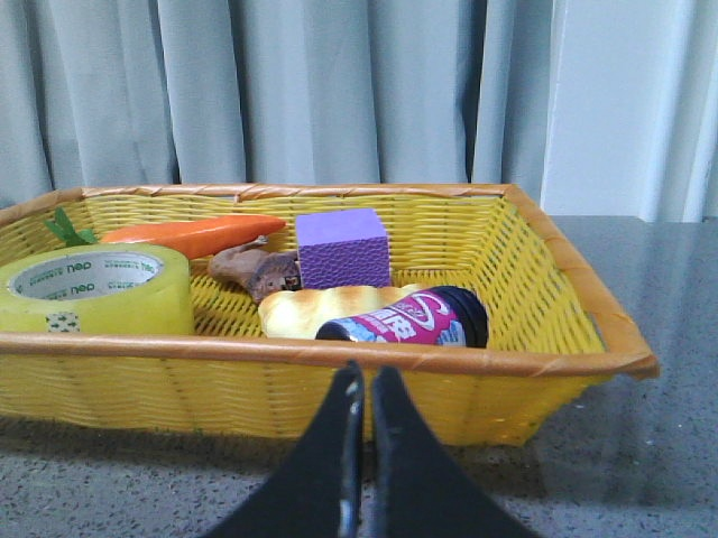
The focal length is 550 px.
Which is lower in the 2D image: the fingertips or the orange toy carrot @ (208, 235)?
the fingertips
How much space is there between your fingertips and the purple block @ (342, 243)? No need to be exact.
0.24 meters
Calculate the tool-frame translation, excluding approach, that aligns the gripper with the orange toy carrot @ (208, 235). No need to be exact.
left: 0.12 meters, then down: 0.07 meters
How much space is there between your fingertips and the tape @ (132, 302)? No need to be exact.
0.21 meters
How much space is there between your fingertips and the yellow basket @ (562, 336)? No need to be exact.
0.16 meters
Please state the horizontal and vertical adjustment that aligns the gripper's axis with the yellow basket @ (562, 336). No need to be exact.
right: 0.09 meters, then down: 0.05 meters
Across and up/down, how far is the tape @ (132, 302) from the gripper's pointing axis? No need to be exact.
left: 0.12 meters, then down: 0.05 meters
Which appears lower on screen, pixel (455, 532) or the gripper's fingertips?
pixel (455, 532)
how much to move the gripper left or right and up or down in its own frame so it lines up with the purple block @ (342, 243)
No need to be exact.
left: 0.01 meters, then down: 0.04 meters
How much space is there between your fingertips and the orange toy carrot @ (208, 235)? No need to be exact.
0.35 meters
